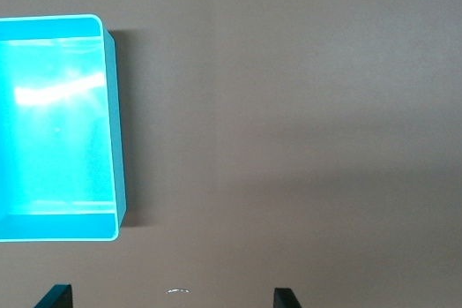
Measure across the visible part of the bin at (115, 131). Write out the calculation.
Physical size ≈ 32.4 cm
Opposite edges: (19, 17), (35, 241)
Apparent size = √((35 - 19)² + (241 - 17)²) = 225 px
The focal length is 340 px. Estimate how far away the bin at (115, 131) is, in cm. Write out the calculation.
Distance from the camera = focal length · physical size / apparent size = 340 · 32.4 / 225 = 49.0 cm
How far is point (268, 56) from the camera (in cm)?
55.3
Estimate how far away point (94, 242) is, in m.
0.633
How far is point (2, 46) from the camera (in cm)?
55.6
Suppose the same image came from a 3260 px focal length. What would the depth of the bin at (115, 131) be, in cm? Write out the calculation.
Distance from the camera = focal length · physical size / apparent size = 3260 · 32.4 / 225 = 469.4 cm
